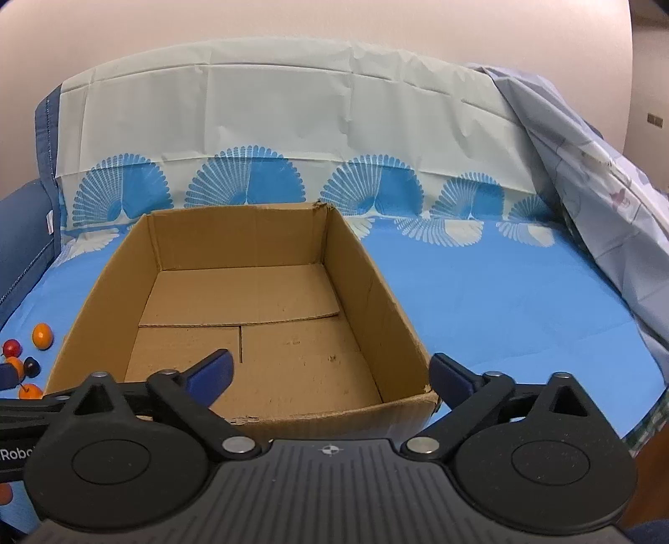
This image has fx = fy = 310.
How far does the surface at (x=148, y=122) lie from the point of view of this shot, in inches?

roughly 21.1 in

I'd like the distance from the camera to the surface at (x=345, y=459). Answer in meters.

roughly 0.052 m

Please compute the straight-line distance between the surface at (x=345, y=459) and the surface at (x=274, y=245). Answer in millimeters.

roughly 439 mm

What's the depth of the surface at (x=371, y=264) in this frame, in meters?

roughly 0.311 m

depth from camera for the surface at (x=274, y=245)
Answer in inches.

roughly 18.6 in

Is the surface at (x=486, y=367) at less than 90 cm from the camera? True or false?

true

